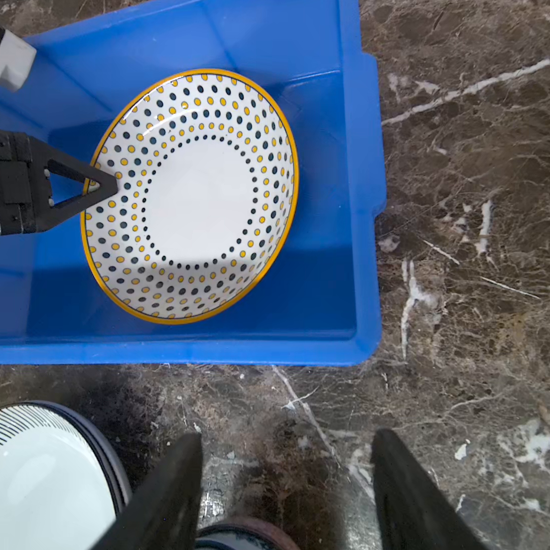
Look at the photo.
**Question:** In this view, is the plastic bin near [129, 347] located to the right of the fingertips?
**Answer:** No.

**Question:** Down or up in the picture: which way must the dotted plate near [191, 199] go to end up at the plastic bin near [129, 347]?
**Answer:** Down.

**Question:** To keep away from the dotted plate near [191, 199], should the gripper head left or head right?
**Answer:** Right.

**Question:** If the dotted plate near [191, 199] were pushed to the plastic bin near [129, 347], would it move closer to the viewer or farther from the viewer?
**Answer:** Closer.

